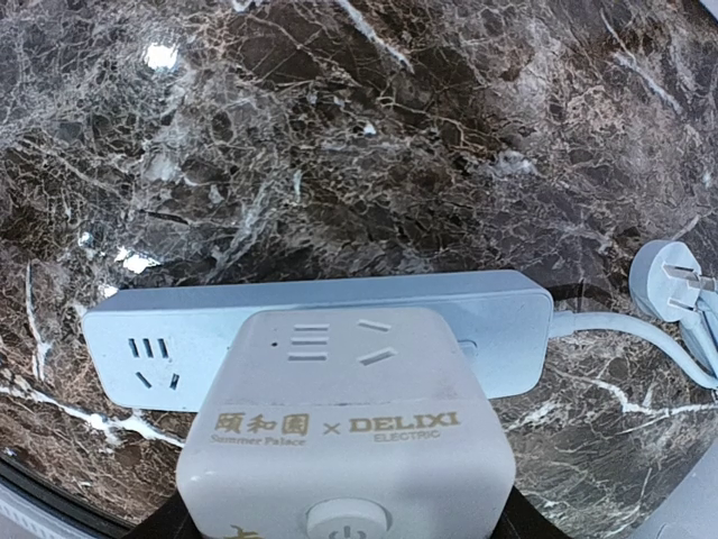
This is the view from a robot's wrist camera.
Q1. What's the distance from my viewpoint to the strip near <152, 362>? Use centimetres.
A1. approximately 12.5 centimetres

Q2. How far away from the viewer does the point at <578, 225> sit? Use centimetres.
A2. approximately 13.9 centimetres

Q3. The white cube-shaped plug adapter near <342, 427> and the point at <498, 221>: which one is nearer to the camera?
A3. the white cube-shaped plug adapter near <342, 427>

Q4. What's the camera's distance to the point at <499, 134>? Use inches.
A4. approximately 5.0 inches

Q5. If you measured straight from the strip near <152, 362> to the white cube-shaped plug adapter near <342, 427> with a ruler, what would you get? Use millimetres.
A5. approximately 98 millimetres

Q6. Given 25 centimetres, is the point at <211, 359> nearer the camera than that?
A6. yep

